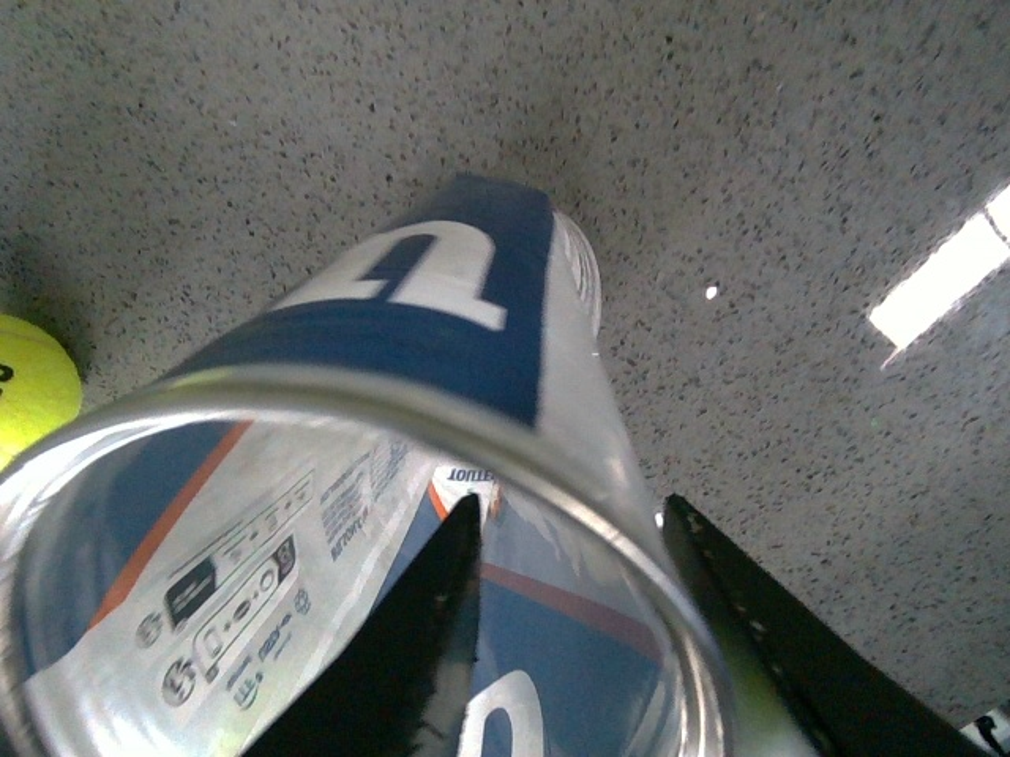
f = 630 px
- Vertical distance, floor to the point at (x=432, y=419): 19 centimeters.
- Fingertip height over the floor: 16 centimeters.
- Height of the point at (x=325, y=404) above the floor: 19 centimeters.
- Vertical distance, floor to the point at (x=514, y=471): 19 centimeters.
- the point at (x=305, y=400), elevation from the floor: 19 centimeters.
